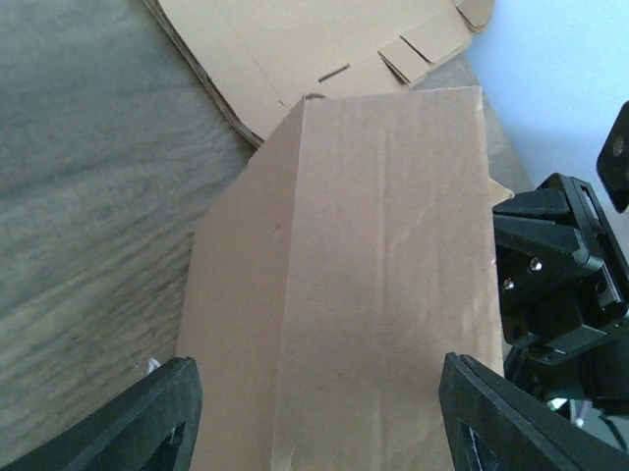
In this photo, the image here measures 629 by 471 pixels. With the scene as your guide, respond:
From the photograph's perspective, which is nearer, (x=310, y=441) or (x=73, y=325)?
(x=310, y=441)

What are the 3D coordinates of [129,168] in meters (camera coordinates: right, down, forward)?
(-0.138, -0.052, 0.279)

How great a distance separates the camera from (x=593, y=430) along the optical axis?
1.764ft

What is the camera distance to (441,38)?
1.818 feet

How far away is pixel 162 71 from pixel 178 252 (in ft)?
0.499

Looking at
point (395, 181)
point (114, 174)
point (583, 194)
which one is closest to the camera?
point (395, 181)

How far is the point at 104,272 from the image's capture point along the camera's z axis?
0.254m

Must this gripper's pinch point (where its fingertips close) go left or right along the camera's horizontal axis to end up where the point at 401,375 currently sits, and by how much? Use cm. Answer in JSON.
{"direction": "right", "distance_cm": 2.3}

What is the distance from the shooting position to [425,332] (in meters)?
0.113

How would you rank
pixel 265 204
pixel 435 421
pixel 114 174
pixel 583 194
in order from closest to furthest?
pixel 435 421, pixel 265 204, pixel 583 194, pixel 114 174

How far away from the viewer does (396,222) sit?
0.124 meters

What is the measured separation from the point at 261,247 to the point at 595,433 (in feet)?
2.059

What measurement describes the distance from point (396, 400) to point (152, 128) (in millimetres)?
275

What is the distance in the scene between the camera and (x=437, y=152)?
0.427ft

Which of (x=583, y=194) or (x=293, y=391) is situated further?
(x=583, y=194)

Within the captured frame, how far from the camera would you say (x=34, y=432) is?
8.49 inches

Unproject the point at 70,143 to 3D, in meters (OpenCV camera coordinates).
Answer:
(-0.170, -0.065, 0.261)

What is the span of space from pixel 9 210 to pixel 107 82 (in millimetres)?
117

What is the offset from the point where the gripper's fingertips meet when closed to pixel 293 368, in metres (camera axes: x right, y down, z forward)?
(-0.008, 0.004, 0.020)

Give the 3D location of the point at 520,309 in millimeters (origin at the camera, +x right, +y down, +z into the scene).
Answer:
(115, 40, 218)

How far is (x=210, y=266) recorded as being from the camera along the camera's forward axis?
0.224 meters

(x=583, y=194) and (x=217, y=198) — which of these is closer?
(x=583, y=194)

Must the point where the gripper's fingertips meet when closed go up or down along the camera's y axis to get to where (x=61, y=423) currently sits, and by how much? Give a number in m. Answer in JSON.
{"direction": "down", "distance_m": 0.074}

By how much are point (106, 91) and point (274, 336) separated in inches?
10.09

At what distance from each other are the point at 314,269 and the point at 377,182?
3.6 cm

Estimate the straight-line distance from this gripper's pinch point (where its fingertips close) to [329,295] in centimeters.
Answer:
3.0

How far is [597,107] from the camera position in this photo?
0.583 m
